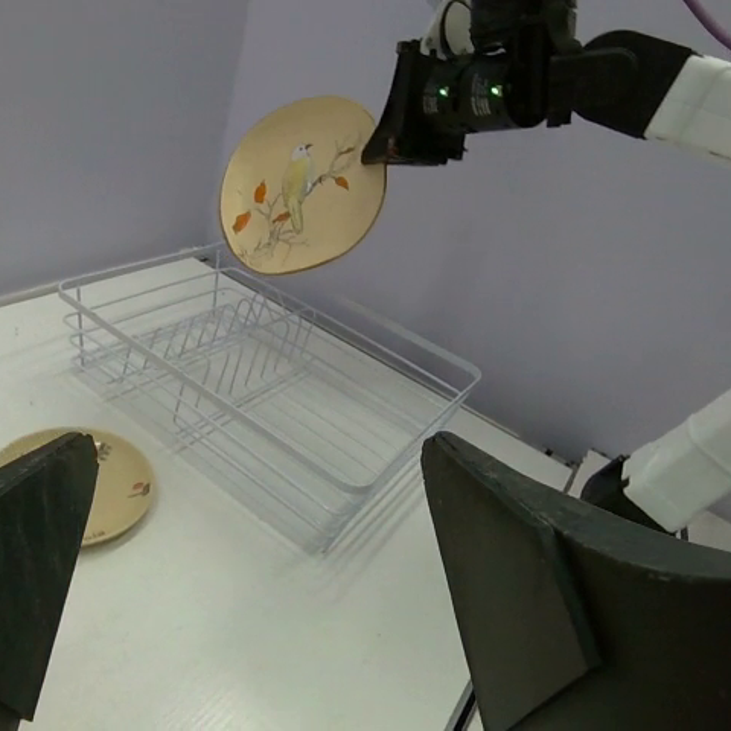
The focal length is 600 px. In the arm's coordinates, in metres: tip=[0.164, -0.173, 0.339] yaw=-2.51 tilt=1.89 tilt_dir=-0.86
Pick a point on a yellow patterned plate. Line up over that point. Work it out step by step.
Yellow patterned plate: pixel (122, 491)
Going straight down, the gripper lands: below the image
Error right in the image ≈ -0.075 m
Error up in the image ≈ 0.299 m
Image right, in the arm's axes = (cos(yaw), sin(yaw)) = (cos(-2.51), sin(-2.51)) = (-0.807, -0.590)
Image up, in the arm's axes = (-sin(yaw), cos(yaw)) = (0.590, -0.807)
Move = error right * image right + error up * image up = -0.075 * (-0.807, -0.590) + 0.299 * (0.590, -0.807) = (0.237, -0.197) m
Goal = tip + move = (0.164, -0.173) + (0.237, -0.197) = (0.401, -0.370) m
Distance to move = sqrt(0.237^2 + (-0.197)^2) = 0.308 m
Lined up to begin with (within 0.02 m)? 0.308 >= 0.02, so no
